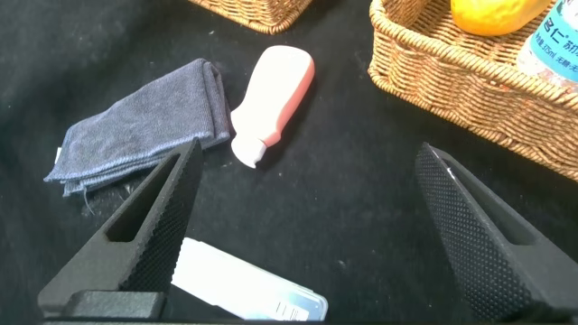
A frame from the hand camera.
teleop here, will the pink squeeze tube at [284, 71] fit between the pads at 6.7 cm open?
Yes.
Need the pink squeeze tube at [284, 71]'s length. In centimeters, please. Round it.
Roughly 11 cm.
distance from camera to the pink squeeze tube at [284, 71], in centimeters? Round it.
Roughly 26 cm.
